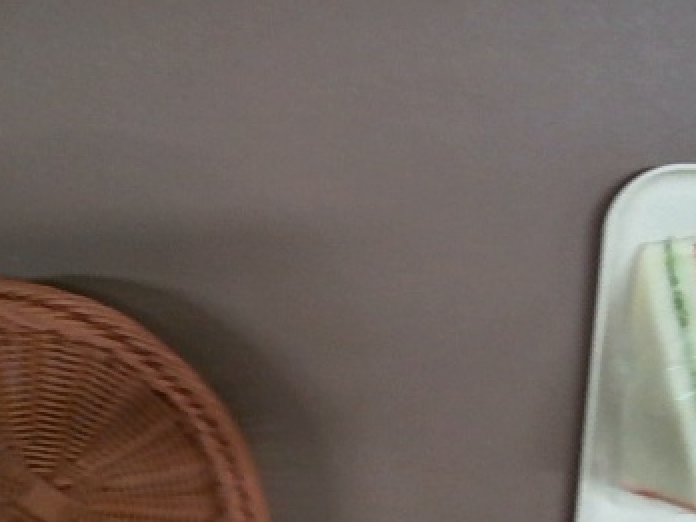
[INFO] the basket seen at (37, 499) to the surface at (495, 303) straight line: 11.9 in
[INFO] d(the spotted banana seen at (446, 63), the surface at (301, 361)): not in the image
